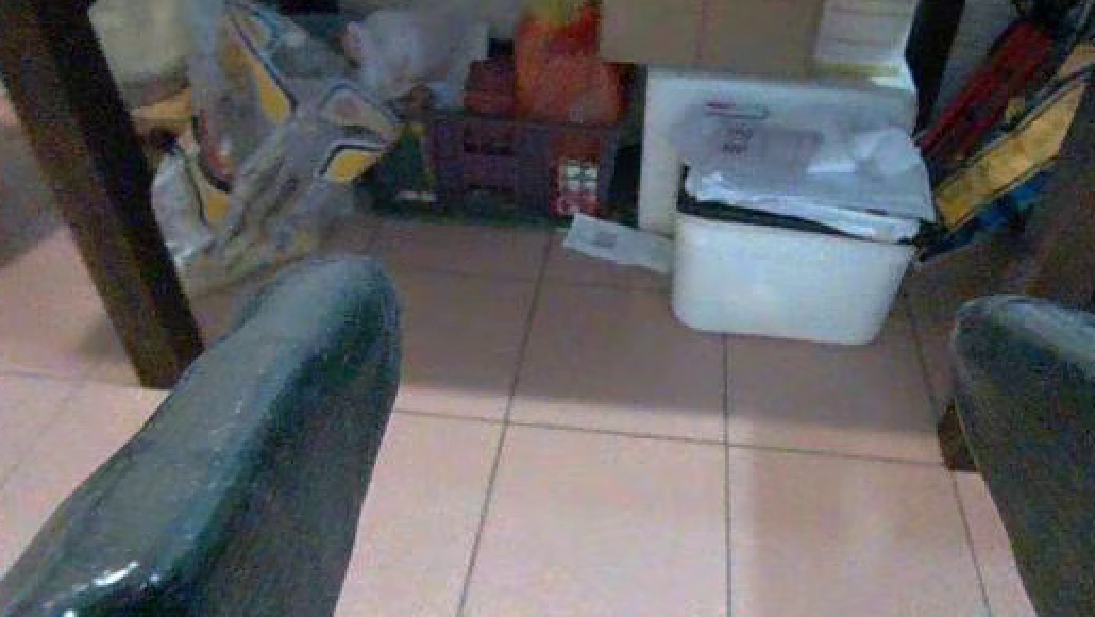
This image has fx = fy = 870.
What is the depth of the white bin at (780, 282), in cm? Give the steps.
Real size: about 28.9 cm
Edges: (674, 269), (894, 297)
Size in pixels = sqrt((894 - 674)^2 + (297 - 269)^2) = 222 px
Depth = focal length * real size / size in pixels = 870 * 28.9 / 222 = 113.3 cm
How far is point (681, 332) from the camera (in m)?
1.210
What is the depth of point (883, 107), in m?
1.201
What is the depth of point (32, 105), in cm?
82.7
